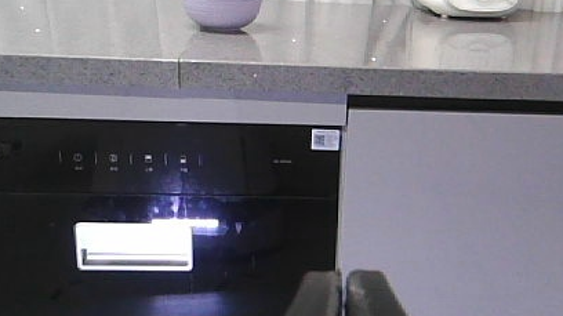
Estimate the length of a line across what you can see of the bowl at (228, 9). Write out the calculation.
Real size ≈ 11.3 cm
Opposite edges: (185, 9), (258, 9)
Apparent size = 258 - 185 = 73 px
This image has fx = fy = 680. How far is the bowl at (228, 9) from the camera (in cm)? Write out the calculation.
Distance = focal length · real size / apparent size = 680 · 11.3 / 73 = 105.3 cm
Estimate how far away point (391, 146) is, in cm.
96.8
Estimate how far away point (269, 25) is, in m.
1.18
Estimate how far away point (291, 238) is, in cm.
101.3
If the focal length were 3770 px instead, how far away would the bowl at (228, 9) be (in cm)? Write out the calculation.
Distance = focal length · real size / apparent size = 3770 · 11.3 / 73 = 583.6 cm
